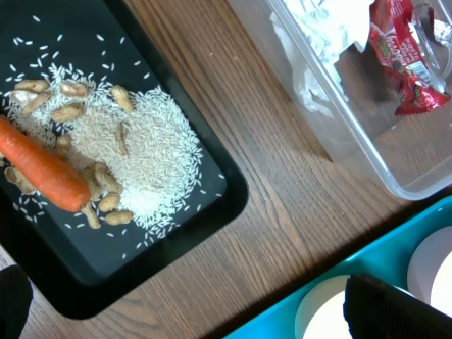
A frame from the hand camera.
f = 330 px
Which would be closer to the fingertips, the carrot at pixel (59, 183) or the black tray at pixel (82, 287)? The closer one is the carrot.
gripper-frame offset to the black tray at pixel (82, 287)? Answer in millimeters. Shift 98mm left, 160mm down and 153mm forward.
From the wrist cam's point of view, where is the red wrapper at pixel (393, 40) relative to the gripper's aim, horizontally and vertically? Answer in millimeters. Adjust 160mm right and 49mm up.
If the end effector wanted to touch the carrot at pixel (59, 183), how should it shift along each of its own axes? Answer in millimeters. It's 101mm left, 53mm down and 156mm forward.
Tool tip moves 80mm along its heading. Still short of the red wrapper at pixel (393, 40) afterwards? yes
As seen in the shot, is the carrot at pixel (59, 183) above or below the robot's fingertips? In the shot, the carrot at pixel (59, 183) is above the robot's fingertips.
